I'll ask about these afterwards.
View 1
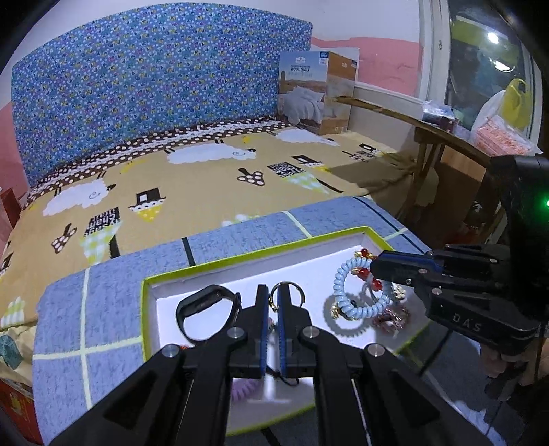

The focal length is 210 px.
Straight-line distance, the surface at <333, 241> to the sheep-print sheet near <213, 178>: 43.3 centimeters.
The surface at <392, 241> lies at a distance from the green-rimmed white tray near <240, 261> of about 23.1 centimeters.
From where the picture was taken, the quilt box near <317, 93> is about 93.5 centimeters away.
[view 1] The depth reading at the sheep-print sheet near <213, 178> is 57.0 centimeters.
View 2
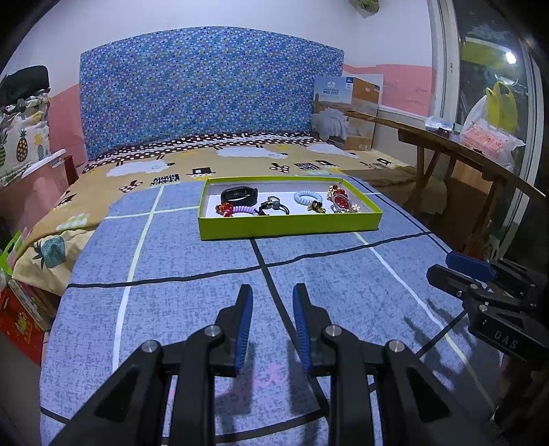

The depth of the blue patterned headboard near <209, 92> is 108.4 centimeters.
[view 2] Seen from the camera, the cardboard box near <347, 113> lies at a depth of 60.8 centimeters.
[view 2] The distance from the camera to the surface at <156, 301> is 17.8 centimeters.
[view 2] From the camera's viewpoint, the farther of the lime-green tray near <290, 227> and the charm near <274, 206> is the charm.
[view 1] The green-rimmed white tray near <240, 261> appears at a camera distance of 21.3 centimeters.
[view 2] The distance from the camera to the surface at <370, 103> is 109.8 centimeters.
